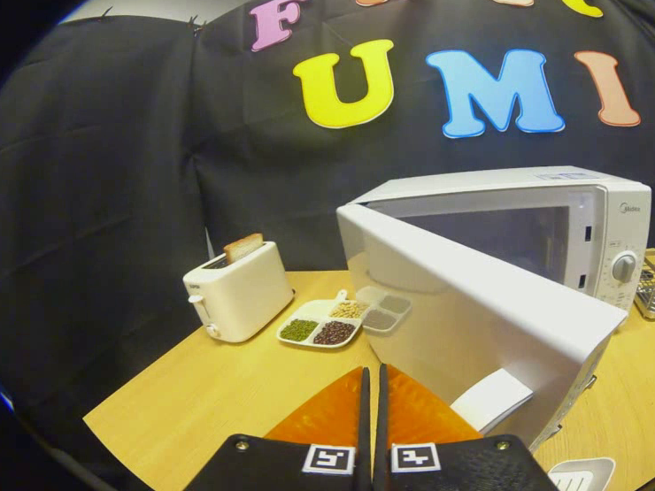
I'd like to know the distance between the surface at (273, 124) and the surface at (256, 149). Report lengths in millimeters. approximately 108 millimeters
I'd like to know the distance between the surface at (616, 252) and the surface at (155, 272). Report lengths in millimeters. approximately 1075 millimeters
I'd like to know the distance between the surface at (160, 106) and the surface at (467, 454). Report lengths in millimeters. approximately 1145 millimeters
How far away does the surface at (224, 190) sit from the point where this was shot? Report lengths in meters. approximately 0.936 meters
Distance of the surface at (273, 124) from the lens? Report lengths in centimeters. approximately 82.1 centimeters
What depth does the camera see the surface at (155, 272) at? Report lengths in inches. approximately 31.8 inches
